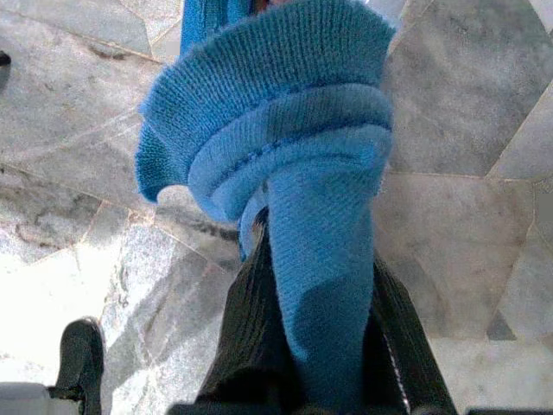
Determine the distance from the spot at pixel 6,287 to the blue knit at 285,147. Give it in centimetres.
76.8 cm
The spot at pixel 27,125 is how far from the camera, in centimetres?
68.9 cm
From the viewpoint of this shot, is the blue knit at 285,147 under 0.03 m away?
nope
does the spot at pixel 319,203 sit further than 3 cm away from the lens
yep
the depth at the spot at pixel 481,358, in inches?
26.0 in
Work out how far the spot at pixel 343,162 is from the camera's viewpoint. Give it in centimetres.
6.5 cm
